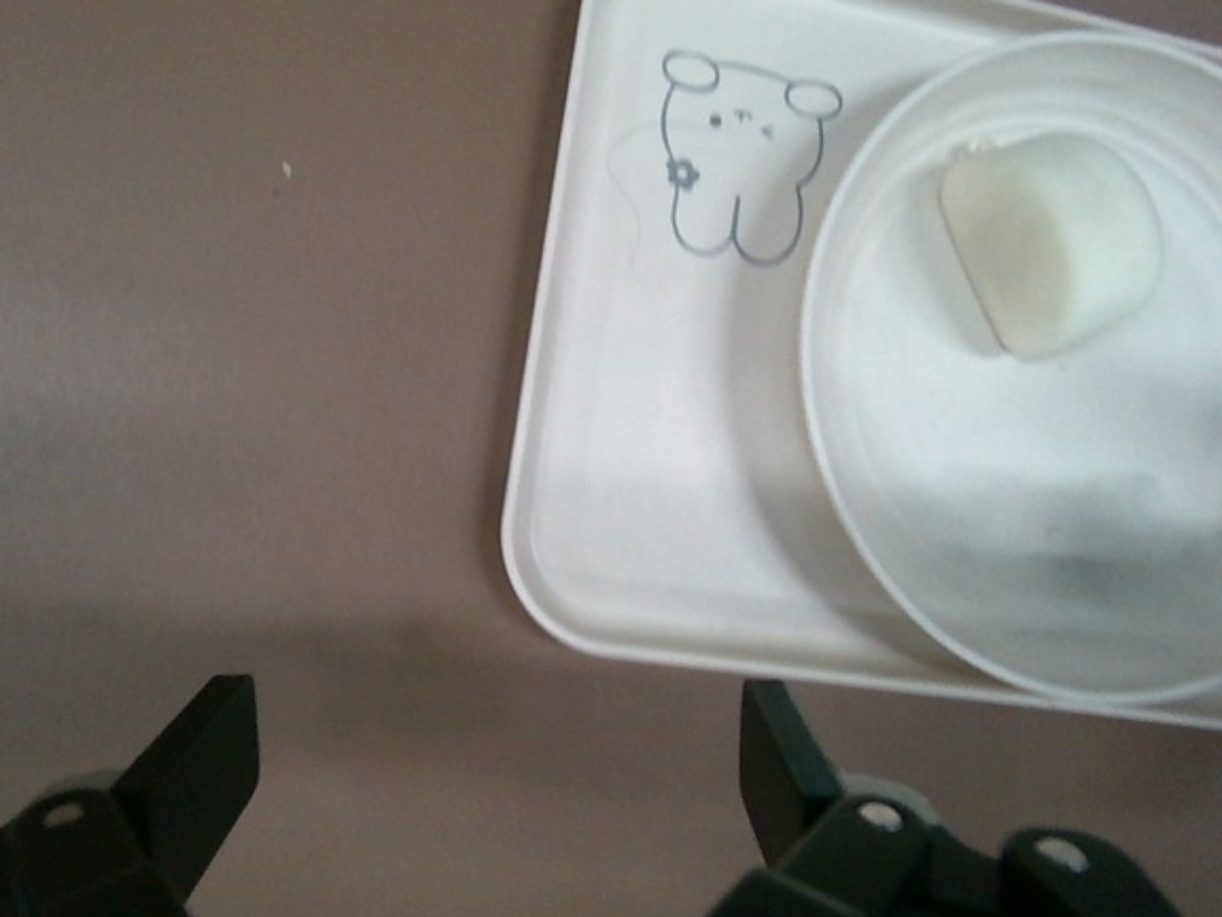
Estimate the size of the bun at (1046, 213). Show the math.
True span ~ 6.3 cm
Opposite edges: (1012, 144), (1105, 330)
Span in the image = sqrt((1105 - 1012)**2 + (330 - 144)**2) = 208 px
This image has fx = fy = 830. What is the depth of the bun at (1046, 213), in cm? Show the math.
Depth = focal length * true span / span in the image = 830 * 6.3 / 208 = 25.1 cm
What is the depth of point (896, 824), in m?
0.103
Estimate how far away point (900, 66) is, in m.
0.269
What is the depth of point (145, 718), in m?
0.219
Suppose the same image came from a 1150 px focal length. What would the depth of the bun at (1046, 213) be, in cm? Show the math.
Depth = focal length * true span / span in the image = 1150 * 6.3 / 208 = 34.8 cm
